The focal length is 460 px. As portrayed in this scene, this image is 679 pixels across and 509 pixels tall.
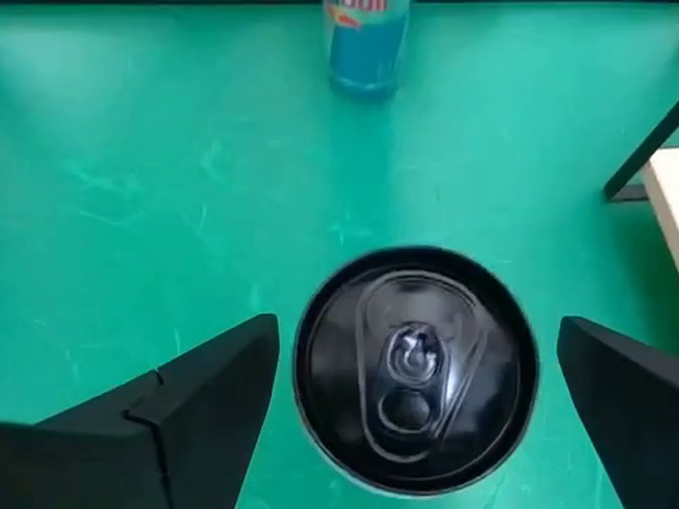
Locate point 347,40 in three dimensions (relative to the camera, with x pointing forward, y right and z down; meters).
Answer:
(0.290, 0.006, -0.135)

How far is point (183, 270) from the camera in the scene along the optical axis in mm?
277

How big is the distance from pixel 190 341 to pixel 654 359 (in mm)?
232

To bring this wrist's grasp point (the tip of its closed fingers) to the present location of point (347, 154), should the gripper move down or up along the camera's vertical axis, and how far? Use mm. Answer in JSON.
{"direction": "up", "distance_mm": 86}

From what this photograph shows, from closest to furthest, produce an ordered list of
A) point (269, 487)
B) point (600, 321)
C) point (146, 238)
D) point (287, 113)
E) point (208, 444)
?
point (208, 444)
point (269, 487)
point (600, 321)
point (146, 238)
point (287, 113)

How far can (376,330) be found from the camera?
0.118 m

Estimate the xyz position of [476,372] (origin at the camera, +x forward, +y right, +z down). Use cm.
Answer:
(11.3, 3.5, 3.0)

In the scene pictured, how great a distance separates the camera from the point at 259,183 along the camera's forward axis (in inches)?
11.79

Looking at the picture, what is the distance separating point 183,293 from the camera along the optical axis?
0.272 m

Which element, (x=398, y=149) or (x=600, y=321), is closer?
(x=600, y=321)

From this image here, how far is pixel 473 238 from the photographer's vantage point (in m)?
0.281

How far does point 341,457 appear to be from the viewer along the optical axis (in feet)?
0.354

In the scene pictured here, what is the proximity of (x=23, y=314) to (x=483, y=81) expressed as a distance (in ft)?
1.083

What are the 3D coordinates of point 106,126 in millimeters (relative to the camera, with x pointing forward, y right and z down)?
(319, -154, -85)

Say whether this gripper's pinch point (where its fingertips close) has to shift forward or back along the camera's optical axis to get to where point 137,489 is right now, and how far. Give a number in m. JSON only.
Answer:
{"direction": "back", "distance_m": 0.050}

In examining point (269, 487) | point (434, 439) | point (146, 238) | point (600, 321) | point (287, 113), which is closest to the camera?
point (434, 439)

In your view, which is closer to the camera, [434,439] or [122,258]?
[434,439]

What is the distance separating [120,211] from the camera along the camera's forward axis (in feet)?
0.963

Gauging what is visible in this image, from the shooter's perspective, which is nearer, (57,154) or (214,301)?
(214,301)

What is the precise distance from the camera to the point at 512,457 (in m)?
0.231

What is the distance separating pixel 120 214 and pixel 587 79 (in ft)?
1.114

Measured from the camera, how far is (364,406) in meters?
0.111

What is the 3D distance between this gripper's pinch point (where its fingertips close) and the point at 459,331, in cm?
1.4

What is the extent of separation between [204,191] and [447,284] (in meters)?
0.216

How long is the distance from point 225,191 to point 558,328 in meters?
0.219

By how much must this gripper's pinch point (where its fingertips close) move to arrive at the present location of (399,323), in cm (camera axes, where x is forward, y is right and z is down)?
(1.1, -0.4, -0.2)

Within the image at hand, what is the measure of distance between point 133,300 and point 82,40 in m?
0.210
